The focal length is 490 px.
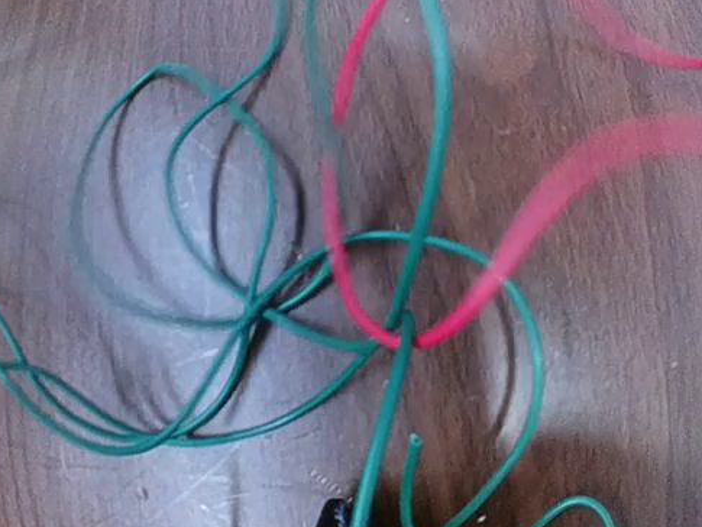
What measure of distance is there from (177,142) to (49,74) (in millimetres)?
64

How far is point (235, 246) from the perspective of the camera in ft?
0.36

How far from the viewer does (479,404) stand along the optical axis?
95mm

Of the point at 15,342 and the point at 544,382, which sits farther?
the point at 15,342

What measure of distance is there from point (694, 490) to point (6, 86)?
23.2 centimetres

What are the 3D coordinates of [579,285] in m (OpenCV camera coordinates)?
(0.048, 0.005, 0.095)

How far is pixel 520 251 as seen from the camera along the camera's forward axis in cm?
9.8

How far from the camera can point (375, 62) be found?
0.364ft

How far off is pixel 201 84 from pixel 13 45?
93mm

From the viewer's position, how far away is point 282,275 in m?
0.11

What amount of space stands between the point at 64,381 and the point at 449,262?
10.1 cm

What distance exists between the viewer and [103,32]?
12.9 centimetres

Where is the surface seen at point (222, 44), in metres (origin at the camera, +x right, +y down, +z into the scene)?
(-0.034, -0.059, 0.120)

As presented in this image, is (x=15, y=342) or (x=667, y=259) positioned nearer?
(x=667, y=259)

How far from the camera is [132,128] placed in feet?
0.40

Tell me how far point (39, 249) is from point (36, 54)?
7.3 cm

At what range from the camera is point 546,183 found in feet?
0.33

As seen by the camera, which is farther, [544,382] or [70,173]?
[70,173]

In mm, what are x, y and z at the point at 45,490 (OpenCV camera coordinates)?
(-84, 63, 108)

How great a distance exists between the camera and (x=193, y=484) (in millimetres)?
102

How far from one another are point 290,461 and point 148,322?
47 millimetres
